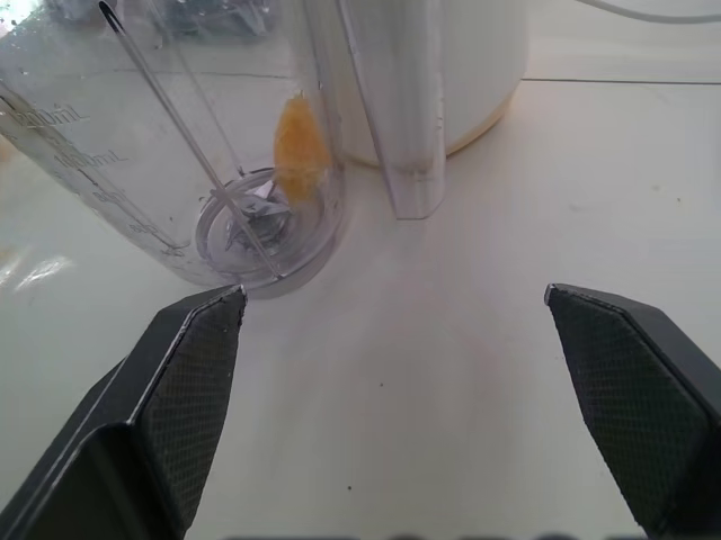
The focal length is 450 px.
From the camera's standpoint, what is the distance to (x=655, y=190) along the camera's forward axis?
0.747 ft

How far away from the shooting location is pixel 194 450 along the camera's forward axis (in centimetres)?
6.9

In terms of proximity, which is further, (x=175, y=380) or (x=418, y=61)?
(x=418, y=61)

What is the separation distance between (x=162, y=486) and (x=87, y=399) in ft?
0.051

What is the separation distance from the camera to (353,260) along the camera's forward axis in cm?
23.9

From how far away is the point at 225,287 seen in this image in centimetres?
9.5

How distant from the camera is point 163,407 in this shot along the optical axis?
62mm

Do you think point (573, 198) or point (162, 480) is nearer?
point (162, 480)

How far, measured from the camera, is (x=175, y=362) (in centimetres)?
6.5

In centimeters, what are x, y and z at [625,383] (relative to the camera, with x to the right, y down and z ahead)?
(4.4, 1.9, 7.2)

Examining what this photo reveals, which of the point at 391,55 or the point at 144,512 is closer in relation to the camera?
the point at 144,512

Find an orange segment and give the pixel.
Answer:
(299,147)

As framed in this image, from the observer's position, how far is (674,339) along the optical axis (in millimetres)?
67

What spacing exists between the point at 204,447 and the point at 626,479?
6.9 cm

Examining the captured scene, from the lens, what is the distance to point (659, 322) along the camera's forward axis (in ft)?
0.234

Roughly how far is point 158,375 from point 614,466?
0.075 m

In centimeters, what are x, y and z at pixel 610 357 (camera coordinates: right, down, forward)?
(4.4, 1.6, 7.7)

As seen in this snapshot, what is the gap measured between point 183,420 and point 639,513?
72mm
